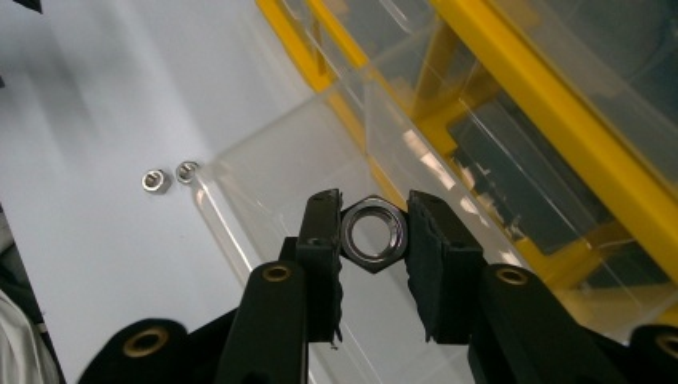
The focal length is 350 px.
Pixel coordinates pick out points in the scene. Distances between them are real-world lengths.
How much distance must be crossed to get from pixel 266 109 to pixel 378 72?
0.235 meters

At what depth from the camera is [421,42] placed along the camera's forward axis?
138 millimetres

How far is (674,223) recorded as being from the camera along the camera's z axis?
96 millimetres

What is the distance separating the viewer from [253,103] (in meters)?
0.354

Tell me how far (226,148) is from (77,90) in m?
0.181

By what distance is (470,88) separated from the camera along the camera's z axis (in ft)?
0.671

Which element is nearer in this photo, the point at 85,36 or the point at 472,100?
the point at 472,100

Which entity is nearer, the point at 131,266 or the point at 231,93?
the point at 131,266

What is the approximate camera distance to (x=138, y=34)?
0.387 m

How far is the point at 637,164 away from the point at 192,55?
39.5cm

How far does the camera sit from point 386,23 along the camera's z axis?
0.182 metres

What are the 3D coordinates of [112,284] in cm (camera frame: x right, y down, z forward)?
(-19.9, 8.0, 30.5)

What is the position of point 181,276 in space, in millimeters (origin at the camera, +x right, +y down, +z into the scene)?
(-138, 73, 305)

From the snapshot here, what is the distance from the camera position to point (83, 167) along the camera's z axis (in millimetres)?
339

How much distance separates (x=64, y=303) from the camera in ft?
0.988

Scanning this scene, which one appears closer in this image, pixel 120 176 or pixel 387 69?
pixel 387 69

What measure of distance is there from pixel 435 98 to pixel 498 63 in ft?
0.263
